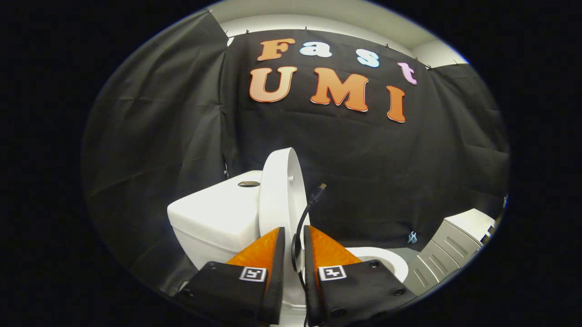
In this image, the depth of pixel [226, 101] is roughly 91 cm.
The camera is separated from pixel [226, 232] by 13 cm.
From pixel [226, 232] to pixel [226, 101] it is 112 cm.
From the lens, pixel [391, 215] is about 106 cm away.
In the comparison between pixel [373, 215] and pixel [309, 99], the closer to the camera is pixel [309, 99].
